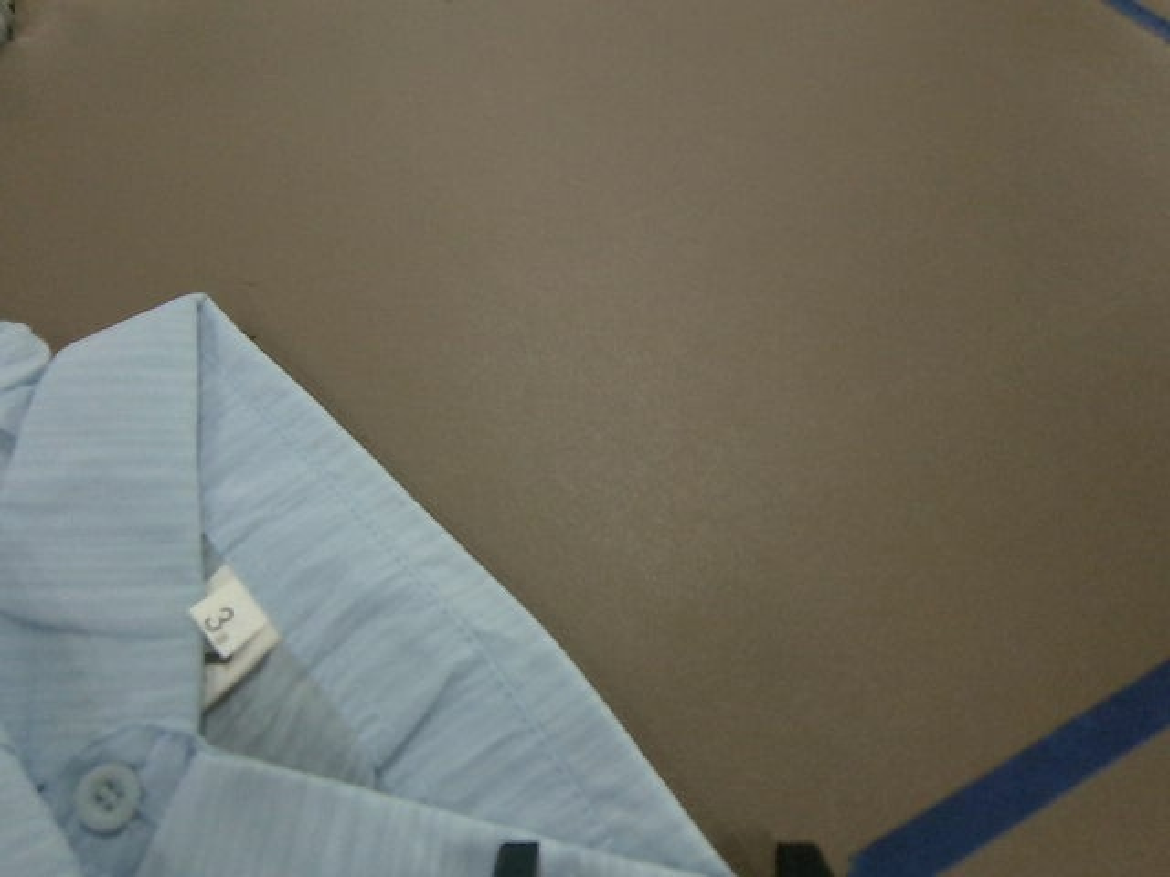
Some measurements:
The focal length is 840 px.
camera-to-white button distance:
16cm.
